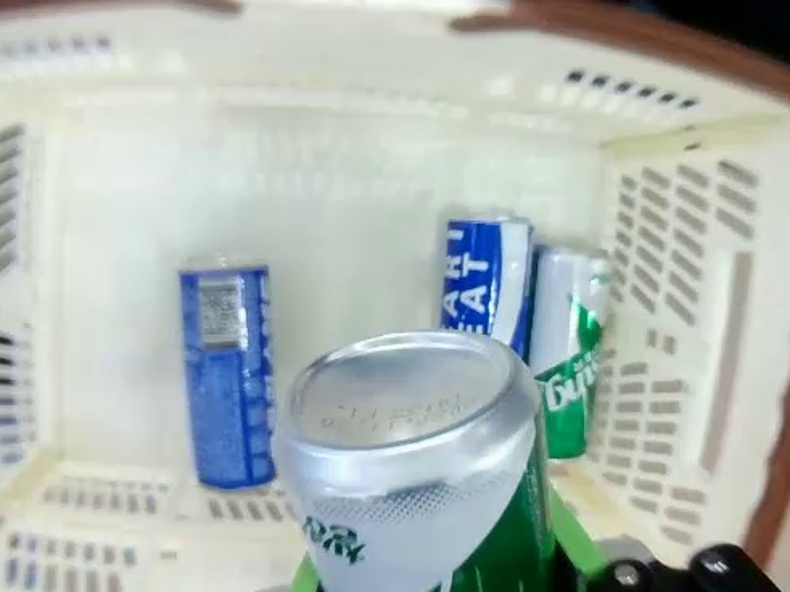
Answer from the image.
Prompt: Edge to edge, how wide is the blue can @ (229, 369), in centimetres? No need to be exact. Write numbers in words.
Response: Five centimetres.

Prompt: Work out how long the green-and-silver can @ (575, 349) is. In centimetres, please. No need to be exact. Write numbers in words.
Response: Thirteen centimetres.

Prompt: How far do you reckon the blue can @ (229, 369) is from the basket @ (731, 346), in centimetres? No need to be exact. Write numbers in words.
Response: Twenty-five centimetres.

Prompt: Which object, the blue can @ (229, 369) or the green can @ (430, 541), has more distance to the camera?
Response: The blue can.

Prompt: How far is the blue-and-white can @ (486, 283) from where the picture was taken, in centimetres? No need to be exact. Write numbers in words.
Response: Thirty-one centimetres.

